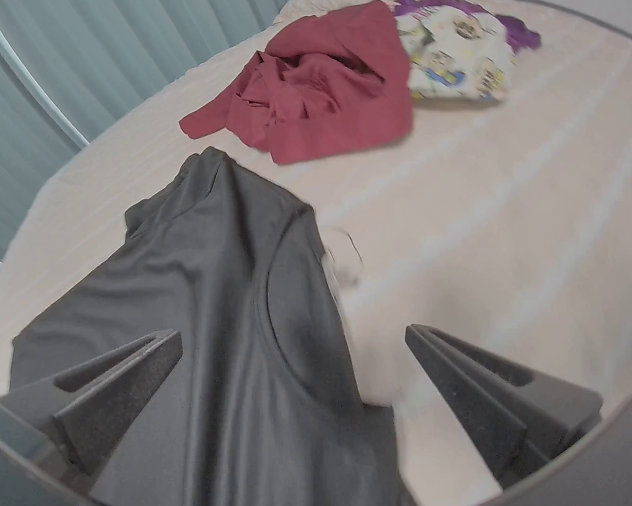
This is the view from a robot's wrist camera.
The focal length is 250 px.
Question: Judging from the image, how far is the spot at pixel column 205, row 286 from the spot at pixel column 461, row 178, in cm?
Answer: 23.7

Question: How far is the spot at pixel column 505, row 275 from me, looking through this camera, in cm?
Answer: 15.1

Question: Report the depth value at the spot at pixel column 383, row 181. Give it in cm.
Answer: 21.8

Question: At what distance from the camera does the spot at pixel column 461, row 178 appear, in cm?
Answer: 19.5

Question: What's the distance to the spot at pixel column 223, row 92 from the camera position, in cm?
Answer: 31.5

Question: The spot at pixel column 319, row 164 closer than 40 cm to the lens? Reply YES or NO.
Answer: YES.

